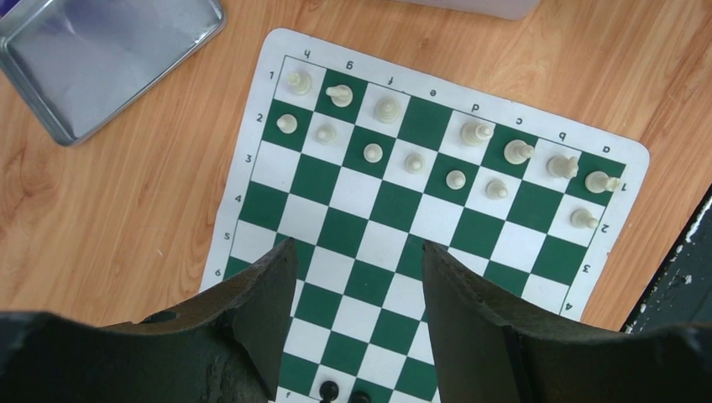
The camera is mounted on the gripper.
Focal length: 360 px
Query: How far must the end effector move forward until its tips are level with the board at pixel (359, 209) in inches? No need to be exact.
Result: 5 inches
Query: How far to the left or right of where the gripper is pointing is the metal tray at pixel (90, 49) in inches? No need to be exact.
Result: left 9 inches
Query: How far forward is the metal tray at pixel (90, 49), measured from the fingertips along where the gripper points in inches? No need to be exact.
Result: 9 inches
